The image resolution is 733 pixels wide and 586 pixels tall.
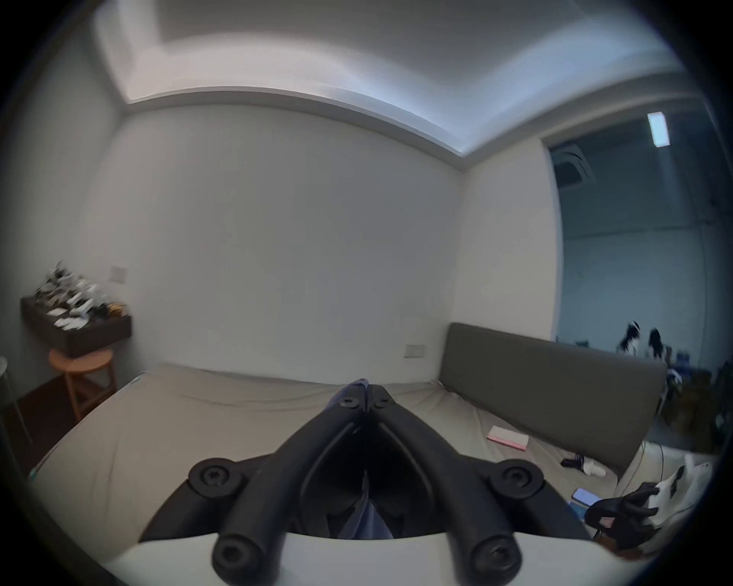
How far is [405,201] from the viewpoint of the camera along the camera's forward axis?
1458 millimetres

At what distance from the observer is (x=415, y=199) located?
1.488 meters

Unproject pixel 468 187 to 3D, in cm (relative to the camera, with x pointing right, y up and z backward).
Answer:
(86.5, 91.1, -157.5)

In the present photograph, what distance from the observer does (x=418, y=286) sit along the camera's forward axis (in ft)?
4.963

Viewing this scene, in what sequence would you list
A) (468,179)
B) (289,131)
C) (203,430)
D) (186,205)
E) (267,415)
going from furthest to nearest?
1. (468,179)
2. (289,131)
3. (186,205)
4. (267,415)
5. (203,430)

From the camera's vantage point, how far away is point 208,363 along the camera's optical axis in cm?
104.5

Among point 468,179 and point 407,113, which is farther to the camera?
point 468,179

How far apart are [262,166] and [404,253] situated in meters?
1.115

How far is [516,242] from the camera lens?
1.140m

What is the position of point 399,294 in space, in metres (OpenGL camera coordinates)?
(0.223, -0.003, -1.460)

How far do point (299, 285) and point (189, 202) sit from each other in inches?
35.78

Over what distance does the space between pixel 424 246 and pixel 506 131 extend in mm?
1098

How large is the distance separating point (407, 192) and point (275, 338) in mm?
1339

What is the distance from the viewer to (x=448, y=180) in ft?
5.241

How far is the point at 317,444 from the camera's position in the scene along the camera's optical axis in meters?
0.062

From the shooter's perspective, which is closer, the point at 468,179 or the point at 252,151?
the point at 252,151

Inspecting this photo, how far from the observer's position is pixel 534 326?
0.966 metres

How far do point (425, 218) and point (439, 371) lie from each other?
1.200m

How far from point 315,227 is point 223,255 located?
583 millimetres

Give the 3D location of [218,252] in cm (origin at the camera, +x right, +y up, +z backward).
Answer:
(-86.4, 24.0, -106.1)

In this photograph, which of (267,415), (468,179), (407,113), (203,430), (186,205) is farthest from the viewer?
(468,179)

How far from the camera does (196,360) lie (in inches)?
40.03
